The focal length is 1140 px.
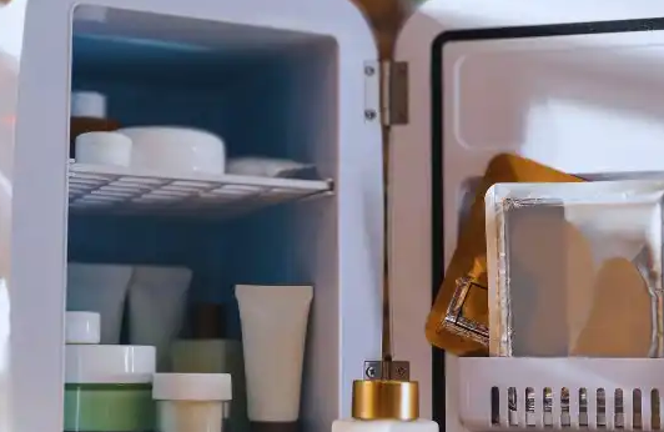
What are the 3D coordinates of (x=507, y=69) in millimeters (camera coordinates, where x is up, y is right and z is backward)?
(97, 115, -763)

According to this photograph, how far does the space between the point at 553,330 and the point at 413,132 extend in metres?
0.16

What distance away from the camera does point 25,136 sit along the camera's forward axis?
0.65 metres

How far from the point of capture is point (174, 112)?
2.99 ft

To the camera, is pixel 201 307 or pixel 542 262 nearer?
pixel 542 262

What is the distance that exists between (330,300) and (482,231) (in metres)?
0.11

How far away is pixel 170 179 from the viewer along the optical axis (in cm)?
70

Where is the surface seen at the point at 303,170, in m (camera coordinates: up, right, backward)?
(0.03, -0.02, -0.77)

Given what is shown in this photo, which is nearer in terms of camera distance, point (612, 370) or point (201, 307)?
point (612, 370)

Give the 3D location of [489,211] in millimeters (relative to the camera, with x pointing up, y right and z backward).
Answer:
(3, 96, -706)

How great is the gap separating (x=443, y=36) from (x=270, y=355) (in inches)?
9.5

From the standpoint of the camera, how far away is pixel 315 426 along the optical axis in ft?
2.44

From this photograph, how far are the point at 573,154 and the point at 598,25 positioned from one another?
86mm

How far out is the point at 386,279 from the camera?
2.47 ft

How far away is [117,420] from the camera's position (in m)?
0.70

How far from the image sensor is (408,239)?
0.76 m

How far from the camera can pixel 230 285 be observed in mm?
883

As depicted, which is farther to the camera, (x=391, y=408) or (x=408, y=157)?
(x=408, y=157)

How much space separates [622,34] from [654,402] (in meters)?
0.24

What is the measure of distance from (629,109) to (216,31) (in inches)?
10.7

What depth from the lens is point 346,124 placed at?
2.46 ft
